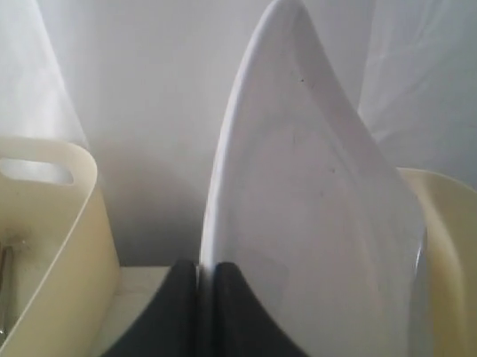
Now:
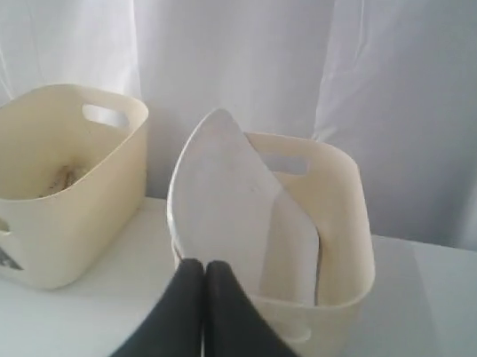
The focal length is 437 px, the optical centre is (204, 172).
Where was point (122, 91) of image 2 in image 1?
[51, 132]
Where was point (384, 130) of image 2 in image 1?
[463, 125]
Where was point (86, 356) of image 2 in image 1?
out of view
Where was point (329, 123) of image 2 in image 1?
[379, 128]
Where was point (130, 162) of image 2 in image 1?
[85, 260]
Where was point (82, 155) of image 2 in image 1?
[16, 224]
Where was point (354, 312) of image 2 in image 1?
out of view
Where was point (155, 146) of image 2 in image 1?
[120, 193]
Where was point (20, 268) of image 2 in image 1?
out of view
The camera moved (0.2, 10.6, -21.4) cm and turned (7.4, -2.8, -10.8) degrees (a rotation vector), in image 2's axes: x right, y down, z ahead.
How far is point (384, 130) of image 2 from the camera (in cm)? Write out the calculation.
Match in image 1: (463, 125)
Lens distortion: small
Without the rotation = (463, 125) rotated by (-7.4, 2.8, 10.8) degrees = (492, 234)
Shift in x = 492 - 384 = 108 px
Pixels from centre = 492 - 204 = 288 px
Depth = (focal length * move right - pixels from centre * move ahead) / shift = (437 * 0.2 - 288 * (-21.4)) / 108 = (87.4 - (-6163.2)) / 108 = 6250.6 / 108 = 57.9 cm
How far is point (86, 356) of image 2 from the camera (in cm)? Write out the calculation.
Match in image 1: out of view, so can't triangulate
Depth ≈ 45.4 cm
